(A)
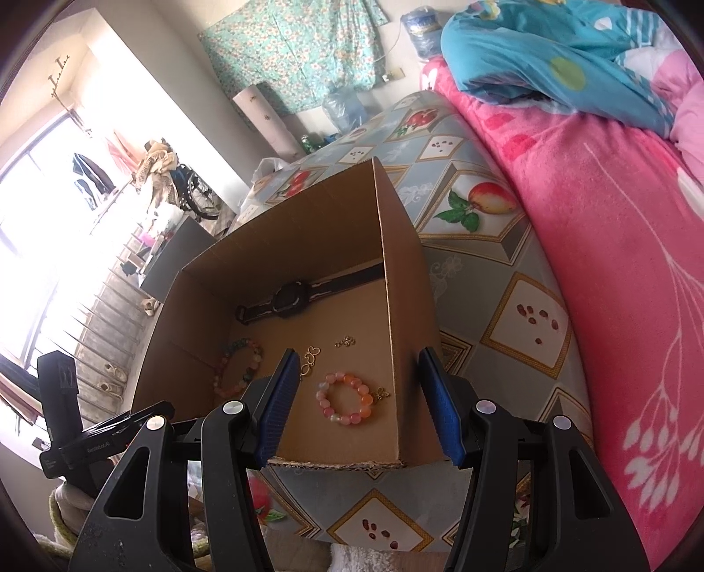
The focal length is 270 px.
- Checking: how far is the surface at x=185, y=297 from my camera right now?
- 30.6 centimeters
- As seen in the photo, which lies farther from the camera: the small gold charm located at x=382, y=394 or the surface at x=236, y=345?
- the surface at x=236, y=345
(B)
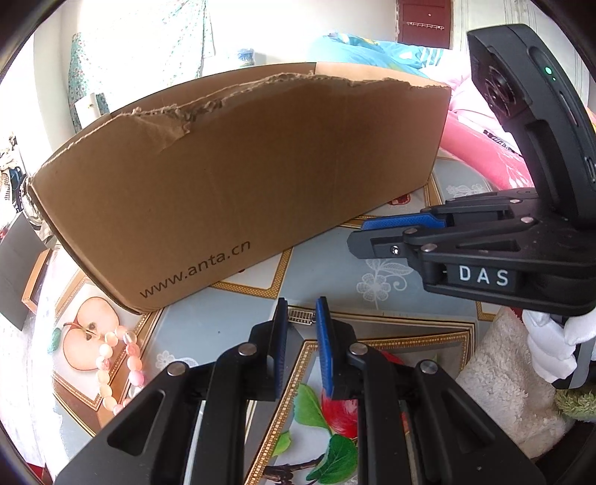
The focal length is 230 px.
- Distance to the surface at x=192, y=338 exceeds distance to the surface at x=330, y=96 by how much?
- 2.4 centimeters
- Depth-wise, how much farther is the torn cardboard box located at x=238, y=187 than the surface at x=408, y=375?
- 3.9 centimeters
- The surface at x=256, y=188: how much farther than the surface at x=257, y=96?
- 3.4 centimeters
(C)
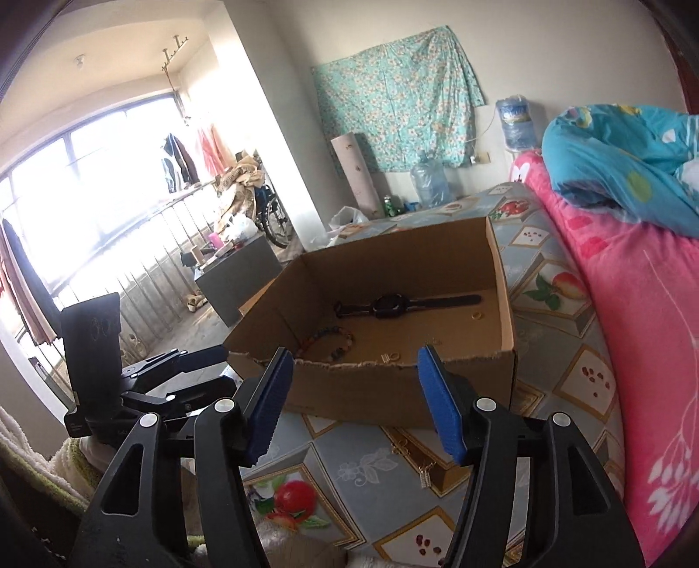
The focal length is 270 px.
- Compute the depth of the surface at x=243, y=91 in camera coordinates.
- 151.6 centimeters
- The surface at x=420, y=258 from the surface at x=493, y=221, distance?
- 26.8 centimeters
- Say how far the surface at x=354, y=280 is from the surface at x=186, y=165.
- 233.9 centimeters
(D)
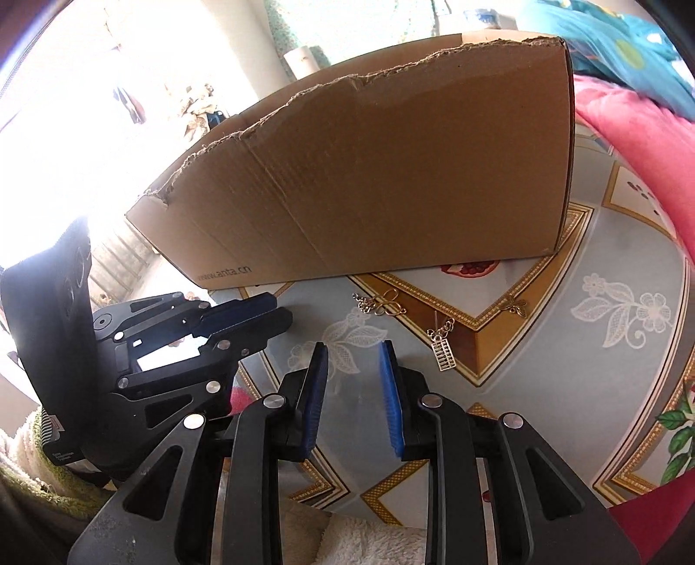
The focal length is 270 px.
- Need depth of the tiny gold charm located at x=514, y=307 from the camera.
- 11.7 centimeters
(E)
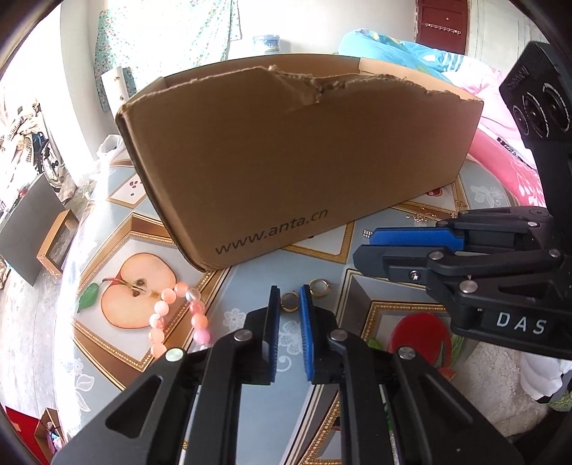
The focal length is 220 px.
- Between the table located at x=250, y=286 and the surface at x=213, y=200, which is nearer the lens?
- the surface at x=213, y=200
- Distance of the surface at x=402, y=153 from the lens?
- 13.1 centimeters
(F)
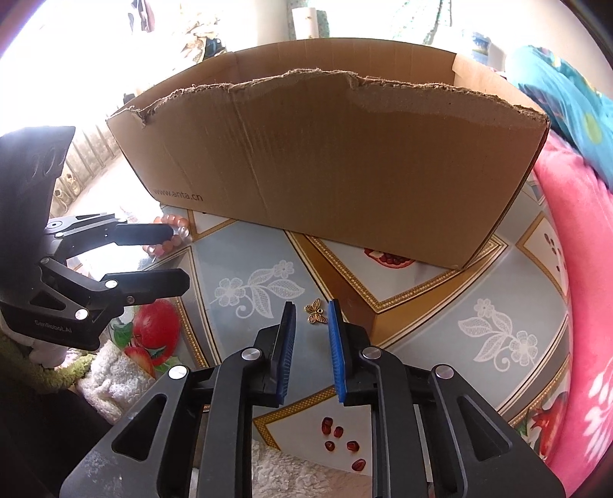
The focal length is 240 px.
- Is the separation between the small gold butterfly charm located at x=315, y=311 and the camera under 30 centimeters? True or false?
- true
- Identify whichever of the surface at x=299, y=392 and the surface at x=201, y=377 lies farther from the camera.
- the surface at x=299, y=392
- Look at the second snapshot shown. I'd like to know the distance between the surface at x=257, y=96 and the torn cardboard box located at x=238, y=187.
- 4.5 centimeters
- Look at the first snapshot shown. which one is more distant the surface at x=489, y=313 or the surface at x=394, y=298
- the surface at x=489, y=313
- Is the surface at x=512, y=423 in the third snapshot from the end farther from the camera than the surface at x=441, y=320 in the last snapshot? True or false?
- false
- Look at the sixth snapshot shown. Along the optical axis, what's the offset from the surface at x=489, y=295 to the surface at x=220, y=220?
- 6.6 centimeters
